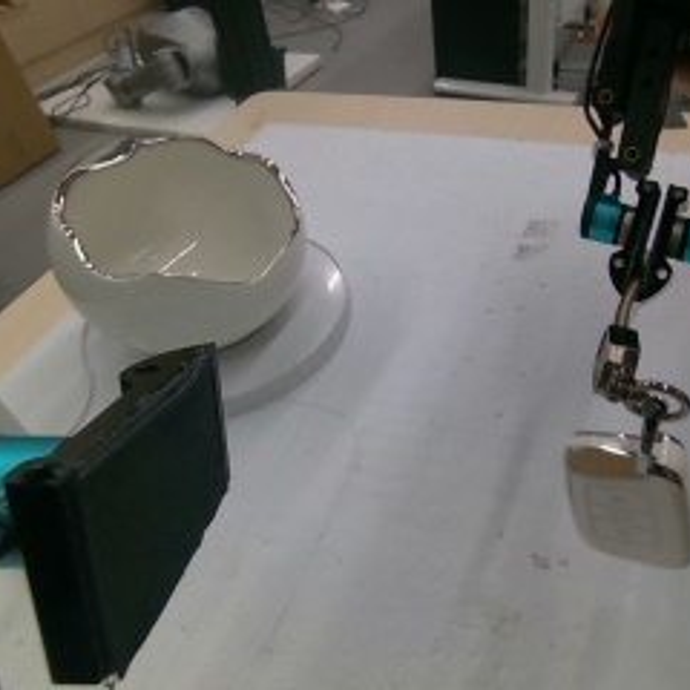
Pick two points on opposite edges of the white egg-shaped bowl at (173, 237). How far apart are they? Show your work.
True size ≈ 12.7 cm
Opposite edges: (50, 245), (306, 245)
Apparent size = 306 - 50 = 256 px
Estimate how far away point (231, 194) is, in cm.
38.7
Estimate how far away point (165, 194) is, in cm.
37.7
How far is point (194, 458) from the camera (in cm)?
8.4
